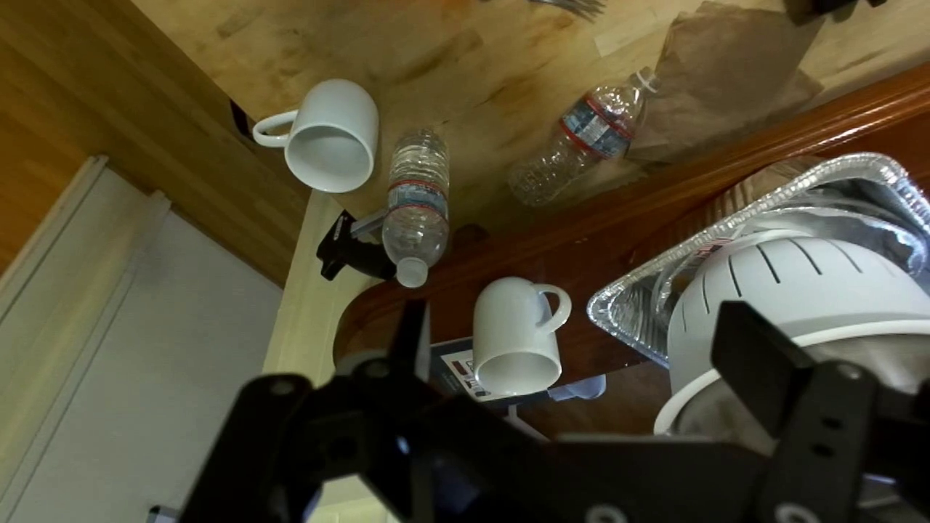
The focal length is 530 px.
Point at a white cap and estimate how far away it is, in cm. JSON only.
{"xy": [411, 266], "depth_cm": 47.8}
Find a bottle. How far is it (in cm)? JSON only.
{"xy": [596, 128], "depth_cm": 54.1}
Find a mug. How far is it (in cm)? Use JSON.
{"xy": [328, 142], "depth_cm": 54.6}
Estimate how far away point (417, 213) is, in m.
0.496
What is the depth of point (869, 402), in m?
0.103
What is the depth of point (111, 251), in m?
1.634
